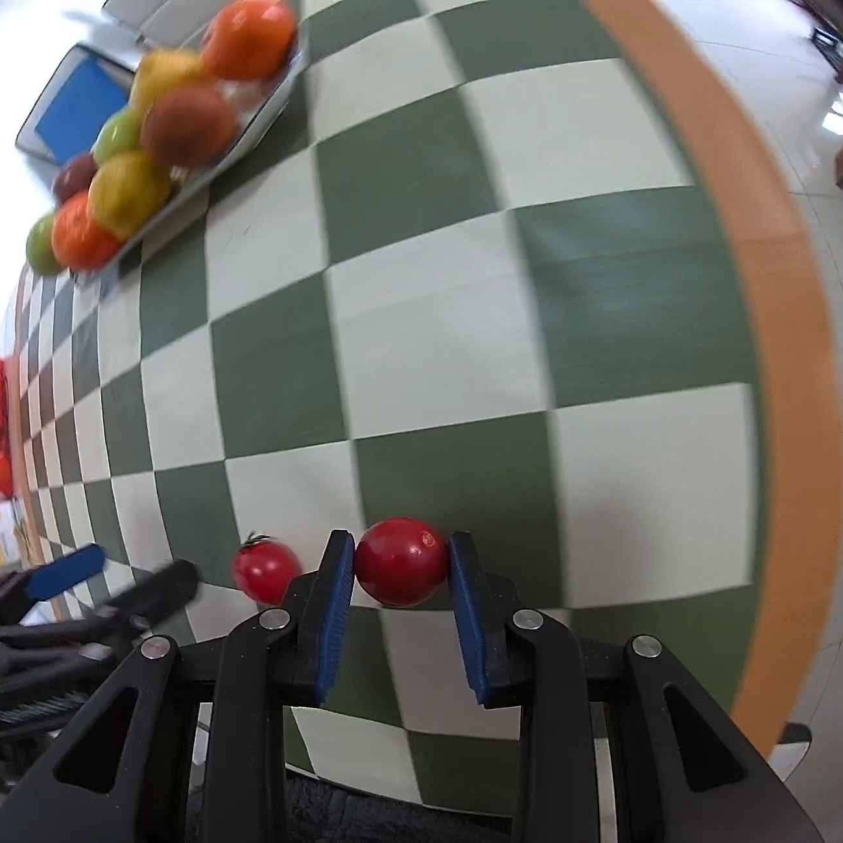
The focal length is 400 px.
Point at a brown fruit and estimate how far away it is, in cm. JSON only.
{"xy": [187, 135], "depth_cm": 15.0}
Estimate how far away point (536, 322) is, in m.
0.138
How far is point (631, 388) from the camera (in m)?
0.126
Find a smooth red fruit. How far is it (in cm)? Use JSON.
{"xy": [400, 557], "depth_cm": 11.7}
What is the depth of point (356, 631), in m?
0.185
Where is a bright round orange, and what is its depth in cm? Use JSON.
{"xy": [83, 244], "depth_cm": 19.2}
